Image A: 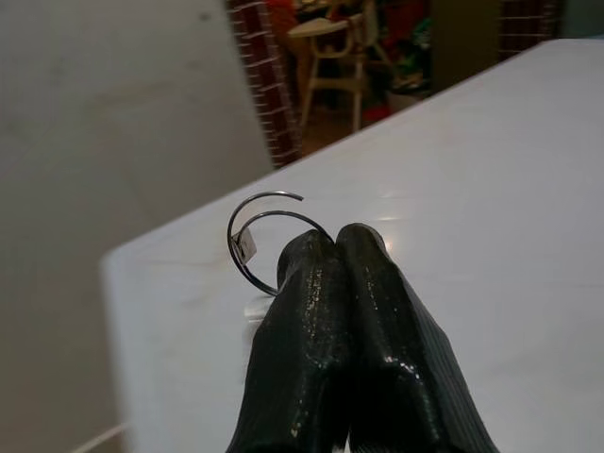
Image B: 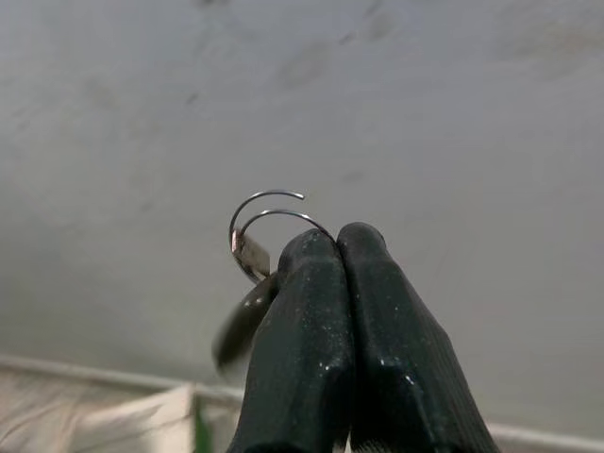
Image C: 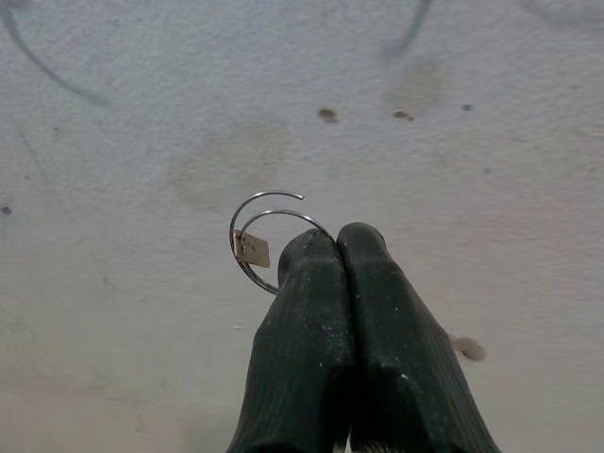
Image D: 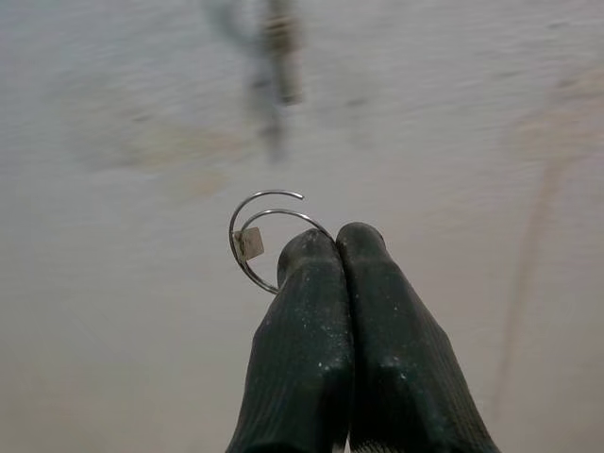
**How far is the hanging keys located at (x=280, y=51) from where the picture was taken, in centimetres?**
Approximately 18 cm

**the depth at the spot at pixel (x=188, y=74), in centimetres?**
Approximately 19 cm

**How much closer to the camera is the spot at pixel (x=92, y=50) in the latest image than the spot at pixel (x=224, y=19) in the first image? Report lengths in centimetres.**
62 cm

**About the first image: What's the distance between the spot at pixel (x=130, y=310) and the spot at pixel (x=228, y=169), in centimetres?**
Approximately 59 cm

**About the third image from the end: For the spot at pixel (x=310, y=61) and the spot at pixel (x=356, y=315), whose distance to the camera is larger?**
The spot at pixel (x=310, y=61)

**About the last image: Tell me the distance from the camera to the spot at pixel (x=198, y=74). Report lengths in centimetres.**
Approximately 19 cm

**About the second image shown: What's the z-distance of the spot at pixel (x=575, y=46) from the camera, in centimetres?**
Approximately 40 cm

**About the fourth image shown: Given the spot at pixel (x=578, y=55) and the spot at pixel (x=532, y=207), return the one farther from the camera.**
The spot at pixel (x=532, y=207)

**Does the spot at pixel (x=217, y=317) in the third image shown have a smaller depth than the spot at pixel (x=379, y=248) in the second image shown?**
Nope

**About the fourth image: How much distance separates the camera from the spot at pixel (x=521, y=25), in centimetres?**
Approximately 18 cm

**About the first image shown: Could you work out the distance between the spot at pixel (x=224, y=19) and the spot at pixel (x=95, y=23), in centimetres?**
Approximately 26 cm

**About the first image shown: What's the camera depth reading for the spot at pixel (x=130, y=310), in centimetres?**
Approximately 34 cm

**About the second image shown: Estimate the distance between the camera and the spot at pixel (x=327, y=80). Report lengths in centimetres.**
Approximately 48 cm

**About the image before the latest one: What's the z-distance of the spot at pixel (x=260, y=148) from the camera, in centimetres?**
Approximately 19 cm

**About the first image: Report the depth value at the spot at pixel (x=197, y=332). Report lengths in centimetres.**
Approximately 29 cm

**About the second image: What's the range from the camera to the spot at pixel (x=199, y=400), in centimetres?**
Approximately 103 cm

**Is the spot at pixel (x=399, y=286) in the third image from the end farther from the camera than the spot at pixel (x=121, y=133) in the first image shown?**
Nope

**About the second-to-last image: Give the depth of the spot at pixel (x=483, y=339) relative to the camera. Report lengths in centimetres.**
Approximately 22 cm

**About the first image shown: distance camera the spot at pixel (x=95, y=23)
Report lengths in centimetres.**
Approximately 78 cm

